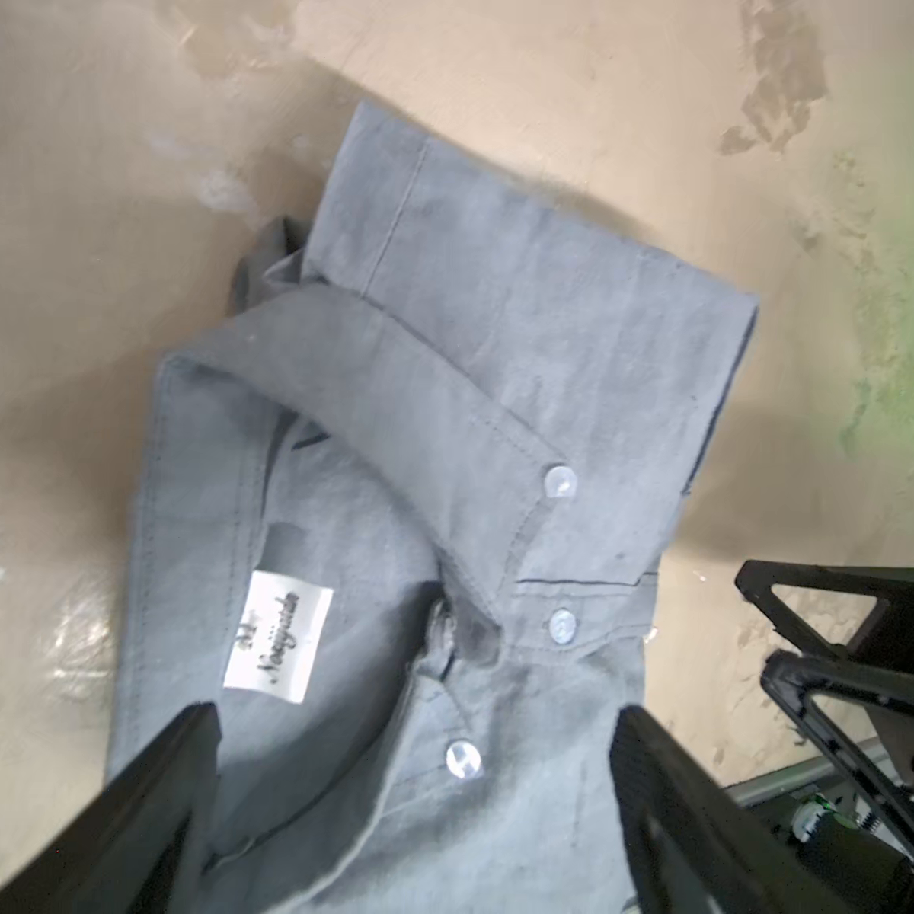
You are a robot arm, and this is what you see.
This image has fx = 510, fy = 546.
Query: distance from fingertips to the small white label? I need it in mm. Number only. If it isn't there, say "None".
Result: 73
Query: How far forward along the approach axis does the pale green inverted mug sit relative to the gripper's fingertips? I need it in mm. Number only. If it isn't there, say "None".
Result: None
